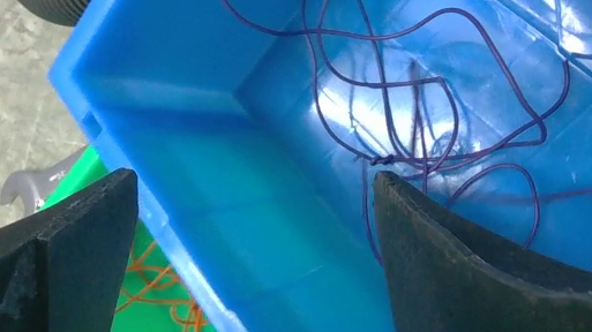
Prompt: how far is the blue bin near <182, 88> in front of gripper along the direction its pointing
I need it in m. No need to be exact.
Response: 0.09 meters

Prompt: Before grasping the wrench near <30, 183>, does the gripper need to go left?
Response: Yes

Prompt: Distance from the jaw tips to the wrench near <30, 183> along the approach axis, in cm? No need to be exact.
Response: 12 centimeters

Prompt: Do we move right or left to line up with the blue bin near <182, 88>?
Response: Left

